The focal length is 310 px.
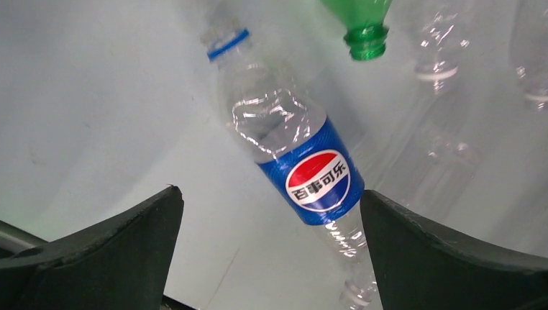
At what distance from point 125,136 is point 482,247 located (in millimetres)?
206

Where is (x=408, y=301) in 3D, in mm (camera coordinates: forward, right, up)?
(96, 43, -46)

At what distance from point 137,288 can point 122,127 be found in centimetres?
13.4

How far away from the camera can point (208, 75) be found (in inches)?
8.58

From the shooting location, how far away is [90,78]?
0.19 metres

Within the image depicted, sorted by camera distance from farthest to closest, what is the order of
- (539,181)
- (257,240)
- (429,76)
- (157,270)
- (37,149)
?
(539,181), (257,240), (429,76), (37,149), (157,270)

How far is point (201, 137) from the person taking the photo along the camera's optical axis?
232mm

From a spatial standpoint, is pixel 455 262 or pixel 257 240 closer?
pixel 455 262

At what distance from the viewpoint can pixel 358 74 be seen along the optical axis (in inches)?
10.59

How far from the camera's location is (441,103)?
32.5 cm

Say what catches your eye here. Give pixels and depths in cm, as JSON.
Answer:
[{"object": "green bottle", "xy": [358, 6], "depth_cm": 20.3}, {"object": "Pepsi bottle", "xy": [317, 176], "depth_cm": 22.7}]

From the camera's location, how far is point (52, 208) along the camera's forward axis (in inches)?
8.15

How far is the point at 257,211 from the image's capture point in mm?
278

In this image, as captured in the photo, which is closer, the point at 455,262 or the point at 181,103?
the point at 455,262

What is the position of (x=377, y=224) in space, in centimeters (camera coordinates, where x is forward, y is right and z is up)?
(12.5, 4.2, -2.8)

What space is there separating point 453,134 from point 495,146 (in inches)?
3.57

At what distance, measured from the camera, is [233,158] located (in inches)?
9.80
